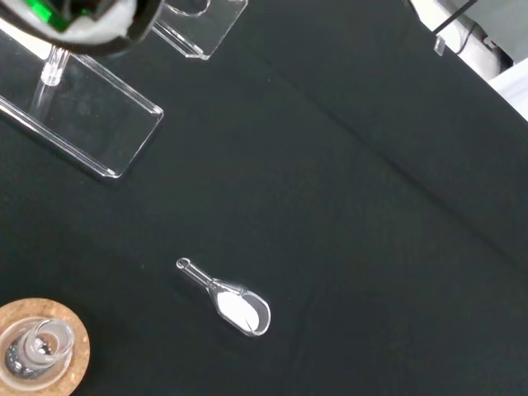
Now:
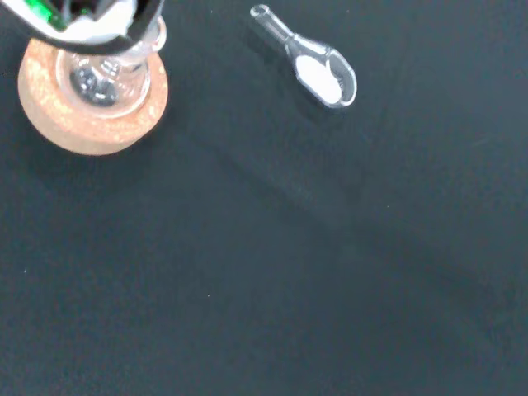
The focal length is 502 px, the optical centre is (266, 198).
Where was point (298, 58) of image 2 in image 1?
[219, 294]
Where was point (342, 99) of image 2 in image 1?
[259, 327]
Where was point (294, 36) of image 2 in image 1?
[212, 281]
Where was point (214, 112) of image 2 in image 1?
[138, 356]
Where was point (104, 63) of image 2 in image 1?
[28, 357]
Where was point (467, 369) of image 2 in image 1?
out of view
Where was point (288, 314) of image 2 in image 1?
out of view
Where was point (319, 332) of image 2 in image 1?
out of view
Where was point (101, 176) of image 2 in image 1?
out of view
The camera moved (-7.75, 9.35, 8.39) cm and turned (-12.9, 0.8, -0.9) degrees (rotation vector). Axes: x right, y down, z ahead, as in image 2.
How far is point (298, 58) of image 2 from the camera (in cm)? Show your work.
Match in image 1: (219, 294)
Lens distortion: small
With the camera's turn undone = (219, 294) rotated by (12.9, -0.8, 0.9) degrees = (212, 179)
Shift in y = 179 - 58 = 121 px
Pixels from centre = 179 - 198 = -19 px
Depth = (focal length * move down - pixels from centre * move ahead) / shift = (502 * 9.35 - (-19) * 8.39) / 121 = (4693.7 - (-159.41)) / 121 = 4853.11 / 121 = 40.1 cm
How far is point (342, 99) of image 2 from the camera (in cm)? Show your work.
Match in image 1: (259, 327)
Lens distortion: small
With the camera's turn undone = (259, 327) rotated by (12.9, -0.8, 0.9) degrees = (251, 211)
Shift in y = 211 - 99 = 112 px
Pixels from centre = 211 - 198 = 13 px
Depth = (focal length * move down - pixels from centre * move ahead) / shift = (502 * 9.35 - 13 * 8.39) / 112 = (4693.7 - 109.07) / 112 = 4584.63 / 112 = 40.9 cm
